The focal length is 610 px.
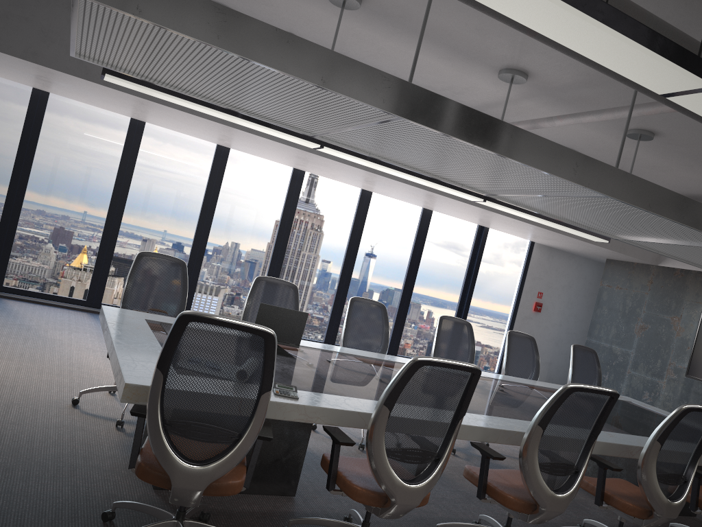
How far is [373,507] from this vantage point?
296 cm

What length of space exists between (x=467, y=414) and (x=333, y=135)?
6.93 ft

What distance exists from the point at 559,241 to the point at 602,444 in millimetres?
6119

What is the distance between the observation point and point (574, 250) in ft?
34.3

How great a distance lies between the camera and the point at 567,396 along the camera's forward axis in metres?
3.13

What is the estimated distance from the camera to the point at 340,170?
304 inches

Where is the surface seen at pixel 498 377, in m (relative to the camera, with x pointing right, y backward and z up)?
(1.37, -5.68, -1.06)

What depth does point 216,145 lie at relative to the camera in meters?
8.36

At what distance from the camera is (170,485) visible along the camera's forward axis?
2520 millimetres

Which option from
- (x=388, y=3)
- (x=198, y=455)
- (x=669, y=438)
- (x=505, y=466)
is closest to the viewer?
(x=198, y=455)

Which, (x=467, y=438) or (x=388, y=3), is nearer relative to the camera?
(x=467, y=438)

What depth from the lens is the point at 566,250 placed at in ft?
35.0

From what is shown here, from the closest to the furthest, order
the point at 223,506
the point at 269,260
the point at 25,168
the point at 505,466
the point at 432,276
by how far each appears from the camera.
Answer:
the point at 223,506
the point at 505,466
the point at 25,168
the point at 269,260
the point at 432,276

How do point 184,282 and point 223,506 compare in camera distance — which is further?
point 184,282

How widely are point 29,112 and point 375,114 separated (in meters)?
5.72

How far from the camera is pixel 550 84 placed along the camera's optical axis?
520 cm

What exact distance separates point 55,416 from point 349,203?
5931 mm

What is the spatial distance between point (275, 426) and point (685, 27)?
3.45 m

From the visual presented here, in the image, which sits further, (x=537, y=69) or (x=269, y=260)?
(x=269, y=260)

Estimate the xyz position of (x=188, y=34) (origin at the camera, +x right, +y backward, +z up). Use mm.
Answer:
(-735, -2754, 1036)

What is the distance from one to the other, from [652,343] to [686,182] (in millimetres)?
3008

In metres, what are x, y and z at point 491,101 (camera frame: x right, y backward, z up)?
(1.40, -6.06, 1.62)

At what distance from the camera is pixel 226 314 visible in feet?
28.5
